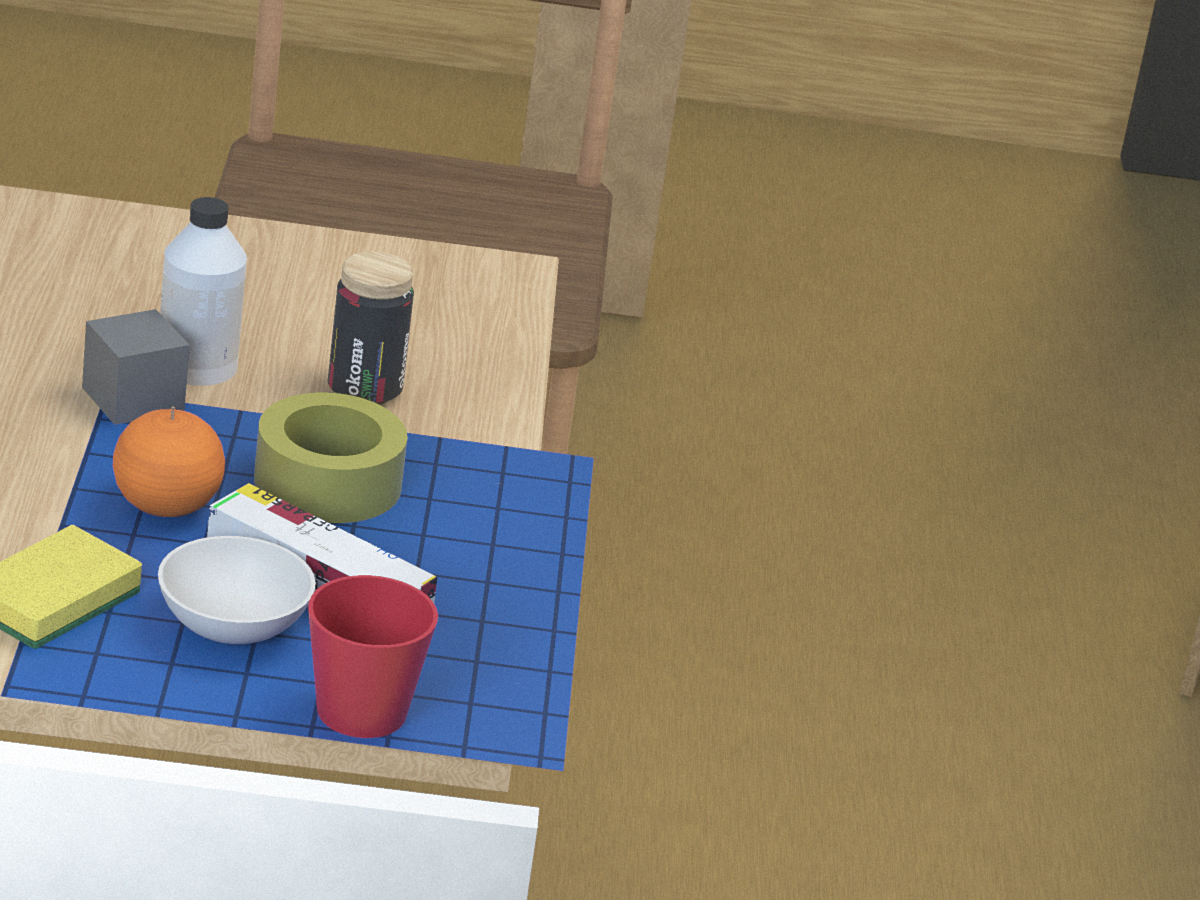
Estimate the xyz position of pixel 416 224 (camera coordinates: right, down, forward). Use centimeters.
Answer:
(-20.3, -25.0, 386.9)

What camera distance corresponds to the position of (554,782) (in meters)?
3.789

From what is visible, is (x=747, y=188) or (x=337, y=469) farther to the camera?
(x=747, y=188)

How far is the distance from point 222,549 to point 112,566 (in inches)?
3.26

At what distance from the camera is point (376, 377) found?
110.26 inches

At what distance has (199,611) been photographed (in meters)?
2.528

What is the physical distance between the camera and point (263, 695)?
2.455 metres

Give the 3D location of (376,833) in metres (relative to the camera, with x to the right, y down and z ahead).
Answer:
(-0.130, 0.223, 2.035)

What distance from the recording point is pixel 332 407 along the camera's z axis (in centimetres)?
271.8

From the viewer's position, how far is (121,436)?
2618mm

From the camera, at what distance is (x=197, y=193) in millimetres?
4870

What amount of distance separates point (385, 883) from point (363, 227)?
73.51 inches

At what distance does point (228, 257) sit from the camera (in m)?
2.770

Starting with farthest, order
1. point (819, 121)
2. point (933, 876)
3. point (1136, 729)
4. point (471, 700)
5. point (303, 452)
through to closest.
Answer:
point (819, 121), point (1136, 729), point (933, 876), point (303, 452), point (471, 700)

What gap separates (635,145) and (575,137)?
0.261 feet

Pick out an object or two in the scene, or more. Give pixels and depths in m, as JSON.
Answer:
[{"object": "jar", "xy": [371, 327], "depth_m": 2.776}, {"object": "sponge", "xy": [63, 585], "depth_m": 2.493}]

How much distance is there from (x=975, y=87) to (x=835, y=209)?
38.3 centimetres
